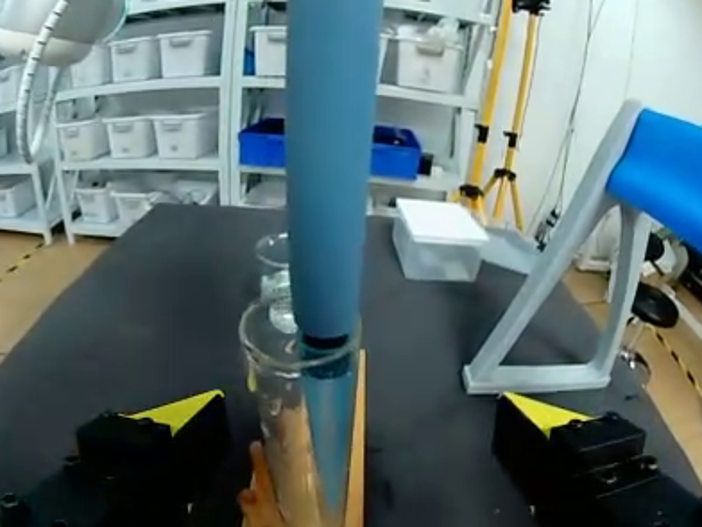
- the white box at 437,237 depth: 457 mm
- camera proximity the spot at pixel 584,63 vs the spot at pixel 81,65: the spot at pixel 81,65
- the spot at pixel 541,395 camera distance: 313 mm
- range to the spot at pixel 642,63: 1810 mm
